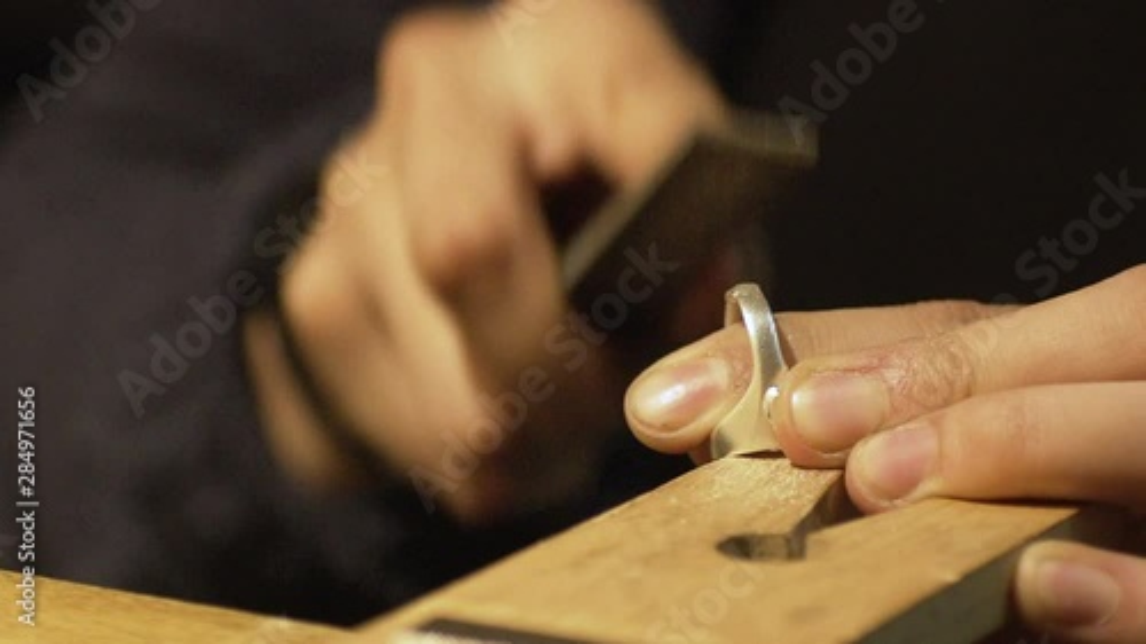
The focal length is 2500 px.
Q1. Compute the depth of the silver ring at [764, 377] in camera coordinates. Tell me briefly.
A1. Close to 13.2 inches.

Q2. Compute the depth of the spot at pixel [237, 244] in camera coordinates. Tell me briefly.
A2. Close to 18.2 inches.

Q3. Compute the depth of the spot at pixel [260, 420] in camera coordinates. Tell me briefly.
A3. Close to 18.1 inches.

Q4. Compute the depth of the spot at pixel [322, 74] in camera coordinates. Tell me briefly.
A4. Close to 19.1 inches.

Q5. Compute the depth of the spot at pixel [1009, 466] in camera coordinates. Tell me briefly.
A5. Close to 12.0 inches.

